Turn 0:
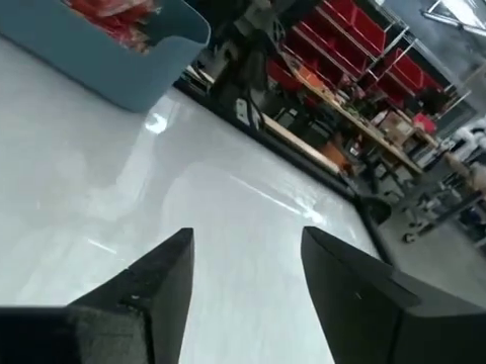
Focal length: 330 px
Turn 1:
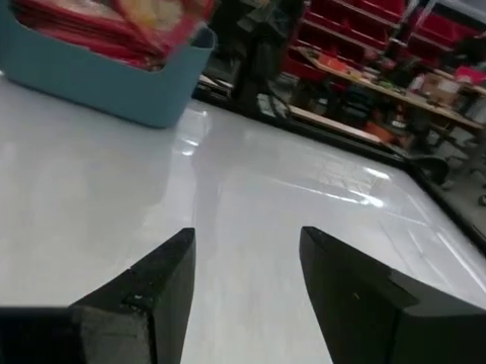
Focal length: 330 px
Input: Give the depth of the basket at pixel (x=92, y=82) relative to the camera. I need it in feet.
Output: 1.2
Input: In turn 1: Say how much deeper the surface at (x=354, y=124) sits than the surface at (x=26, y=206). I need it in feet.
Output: 8.6
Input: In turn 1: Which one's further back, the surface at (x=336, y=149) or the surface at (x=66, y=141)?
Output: surface at (x=336, y=149)
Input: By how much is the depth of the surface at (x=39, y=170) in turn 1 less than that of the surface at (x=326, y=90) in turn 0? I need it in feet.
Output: 9.0
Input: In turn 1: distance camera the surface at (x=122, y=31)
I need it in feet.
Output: 1.3
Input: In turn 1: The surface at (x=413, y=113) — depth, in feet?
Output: 10.2
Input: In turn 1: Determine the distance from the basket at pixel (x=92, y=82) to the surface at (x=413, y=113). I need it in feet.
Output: 10.8
